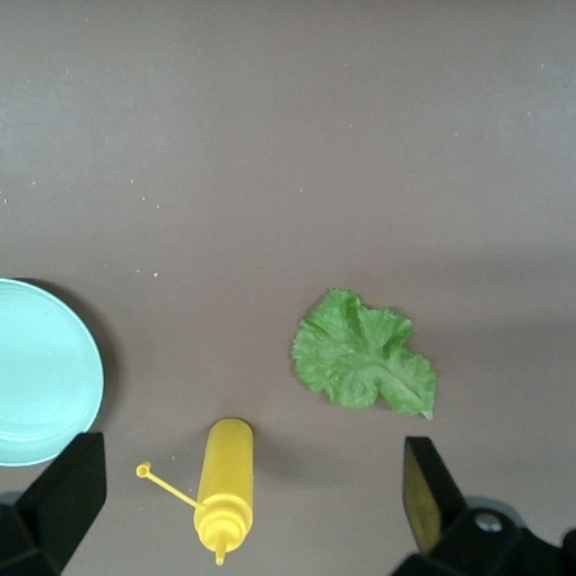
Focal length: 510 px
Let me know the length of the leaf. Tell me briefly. About 157mm.
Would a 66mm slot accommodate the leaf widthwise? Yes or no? no
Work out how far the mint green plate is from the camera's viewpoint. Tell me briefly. Close to 526mm.
